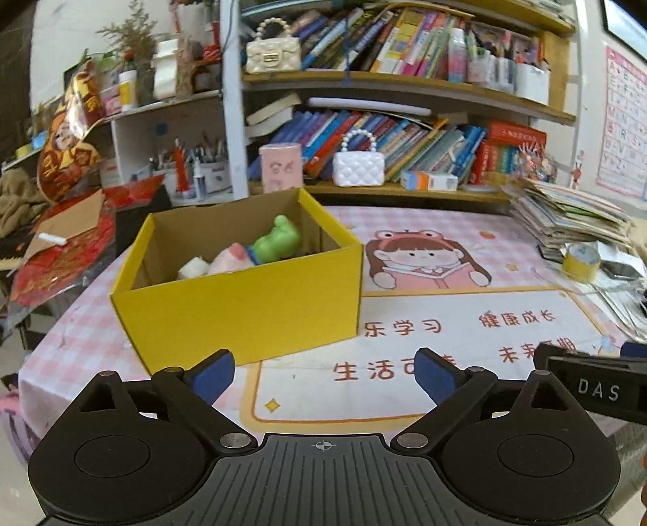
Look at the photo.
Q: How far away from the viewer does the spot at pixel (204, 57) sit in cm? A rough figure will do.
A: Roughly 61 cm.
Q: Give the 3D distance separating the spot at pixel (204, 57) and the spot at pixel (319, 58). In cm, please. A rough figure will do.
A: Best guess: 33 cm.
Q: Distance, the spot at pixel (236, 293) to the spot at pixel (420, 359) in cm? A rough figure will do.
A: Roughly 17 cm in a straight line.
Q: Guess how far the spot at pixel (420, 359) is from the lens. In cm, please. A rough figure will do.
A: That's 13 cm.
